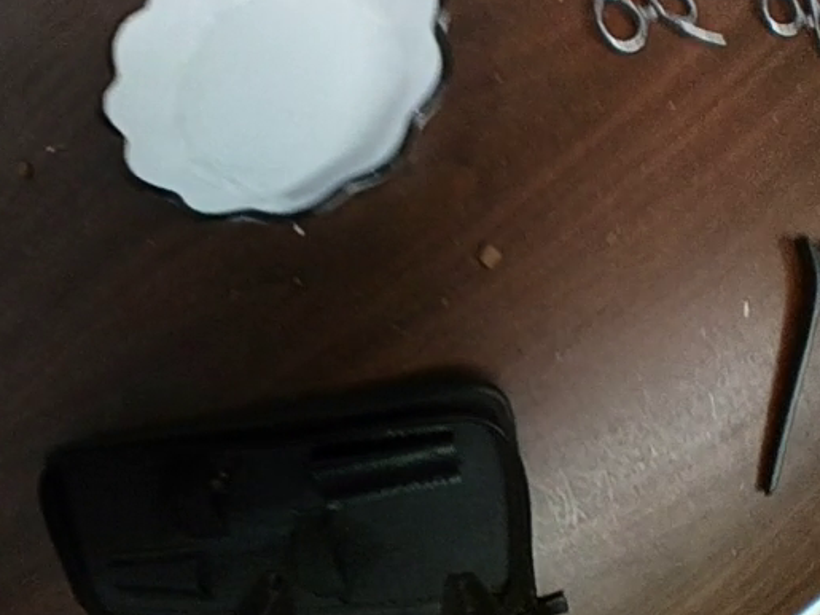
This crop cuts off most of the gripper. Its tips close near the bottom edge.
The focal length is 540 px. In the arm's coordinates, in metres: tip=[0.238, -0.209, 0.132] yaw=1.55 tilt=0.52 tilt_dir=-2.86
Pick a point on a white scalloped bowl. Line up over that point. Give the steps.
White scalloped bowl: at (279, 64)
Where the gripper would land: (414, 477)
Offset right in the picture ≈ -0.057 m
Offset up in the picture ≈ 0.170 m
Picture right, in the arm's axes = (cos(yaw), sin(yaw)) = (cos(1.55), sin(1.55)) = (0.021, 1.000)
Picture up, in the arm's axes = (-sin(yaw), cos(yaw)) = (-1.000, 0.021)
Move = offset right × picture right + offset up × picture up = -0.057 × (0.021, 1.000) + 0.170 × (-1.000, 0.021) = (-0.171, -0.053) m
Target = tip + move = (0.238, -0.209) + (-0.171, -0.053) = (0.067, -0.262) m
Distance to move = √((-0.171)² + (-0.053)²) = 0.179 m
Lined up to begin with (within 0.02 m)? 0.179 ≥ 0.02, so no
